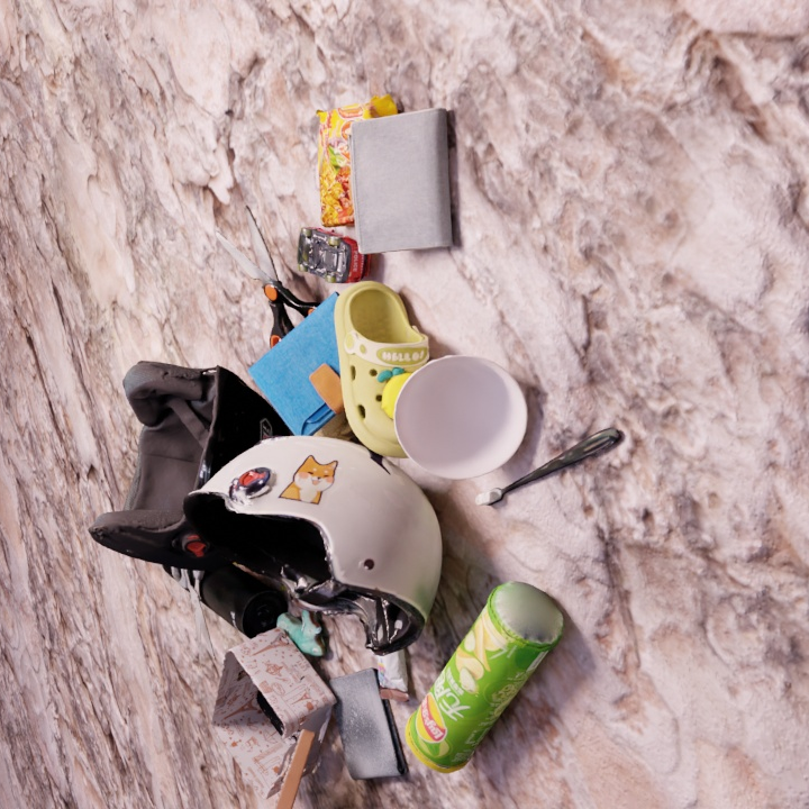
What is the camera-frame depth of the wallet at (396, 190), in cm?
100.1
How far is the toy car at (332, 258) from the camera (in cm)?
111.5
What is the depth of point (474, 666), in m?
0.930
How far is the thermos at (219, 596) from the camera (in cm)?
139.6
